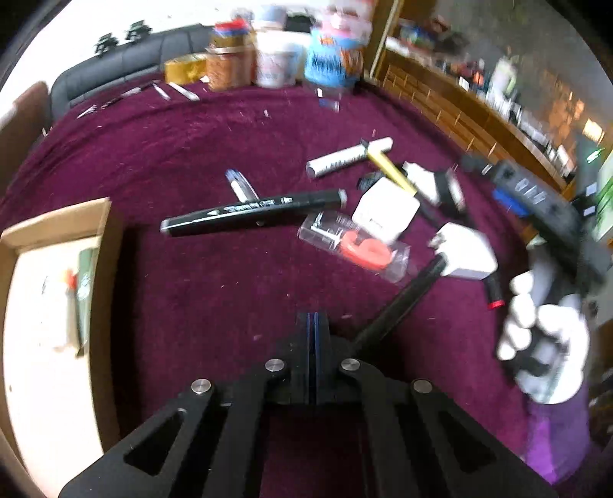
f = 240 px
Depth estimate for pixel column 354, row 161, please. The range from the camera to pixel column 354, row 161 is 248 millimetres.
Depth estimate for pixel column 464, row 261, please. The range from the camera to pixel column 464, row 261 is 181 millimetres.
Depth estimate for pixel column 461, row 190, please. The range from the camera to pixel column 461, row 190 is 282 millimetres.
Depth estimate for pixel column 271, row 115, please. The range from the camera to pixel column 271, row 115 is 283 millimetres.
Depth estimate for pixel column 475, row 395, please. The range from the camera to pixel column 475, row 395 is 142 millimetres.
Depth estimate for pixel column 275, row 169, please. The range from the camera to pixel column 275, row 169 is 224 millimetres.
